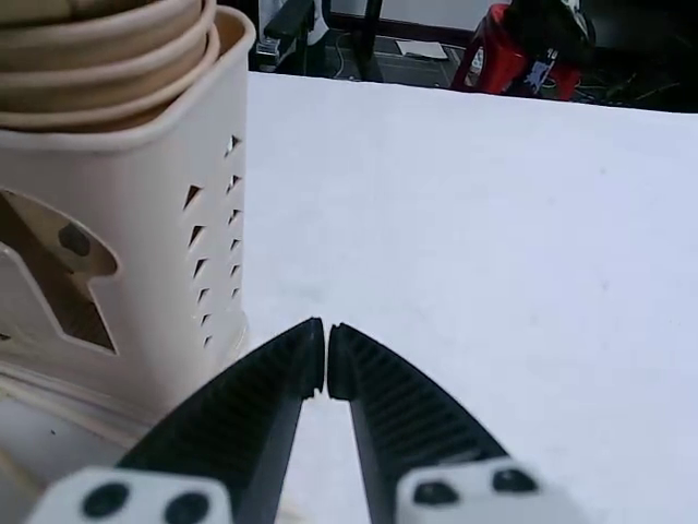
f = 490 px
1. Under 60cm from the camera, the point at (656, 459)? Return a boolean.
true
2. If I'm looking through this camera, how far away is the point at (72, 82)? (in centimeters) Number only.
10.2
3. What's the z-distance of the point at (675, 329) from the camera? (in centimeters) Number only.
31.3
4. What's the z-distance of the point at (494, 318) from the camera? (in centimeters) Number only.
29.4
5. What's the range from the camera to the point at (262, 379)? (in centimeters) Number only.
11.0
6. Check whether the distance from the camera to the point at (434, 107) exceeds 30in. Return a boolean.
false
